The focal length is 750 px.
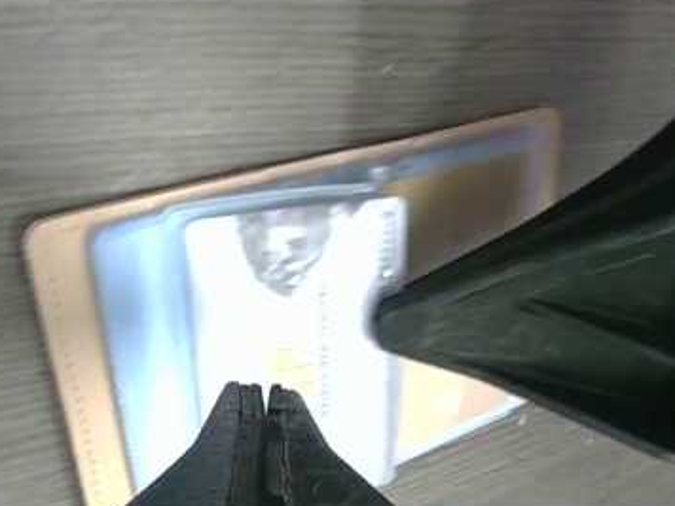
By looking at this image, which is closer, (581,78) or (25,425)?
(25,425)

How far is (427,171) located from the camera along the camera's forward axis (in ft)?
0.69

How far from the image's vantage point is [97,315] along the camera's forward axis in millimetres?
166

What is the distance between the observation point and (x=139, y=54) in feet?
0.51

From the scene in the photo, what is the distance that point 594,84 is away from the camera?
24.3 centimetres

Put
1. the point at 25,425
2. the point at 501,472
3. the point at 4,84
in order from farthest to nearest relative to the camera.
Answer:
the point at 501,472
the point at 25,425
the point at 4,84

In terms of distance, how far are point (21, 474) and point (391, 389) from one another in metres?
0.11

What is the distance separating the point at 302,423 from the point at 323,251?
0.272 ft

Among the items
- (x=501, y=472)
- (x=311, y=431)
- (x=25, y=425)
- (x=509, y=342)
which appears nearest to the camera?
(x=311, y=431)

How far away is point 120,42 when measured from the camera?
0.15 meters

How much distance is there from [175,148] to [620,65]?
15.4cm

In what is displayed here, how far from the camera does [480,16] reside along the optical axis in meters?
0.21

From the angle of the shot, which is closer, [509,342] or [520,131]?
[509,342]

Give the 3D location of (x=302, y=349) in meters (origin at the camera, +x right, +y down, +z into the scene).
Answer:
(-0.010, 0.026, 0.198)

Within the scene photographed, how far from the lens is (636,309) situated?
0.18 metres

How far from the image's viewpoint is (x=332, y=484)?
0.09 meters

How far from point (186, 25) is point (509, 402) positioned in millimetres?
172

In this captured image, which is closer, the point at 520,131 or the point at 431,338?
the point at 431,338

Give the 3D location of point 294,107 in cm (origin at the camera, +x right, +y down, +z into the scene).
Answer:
(-1.1, -3.5, 18.2)

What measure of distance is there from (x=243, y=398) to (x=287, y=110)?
3.14 inches

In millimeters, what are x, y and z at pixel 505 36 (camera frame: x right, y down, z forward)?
(46, -60, 215)

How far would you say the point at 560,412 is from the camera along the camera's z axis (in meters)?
0.19

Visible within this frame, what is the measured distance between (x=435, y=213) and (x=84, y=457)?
116 millimetres
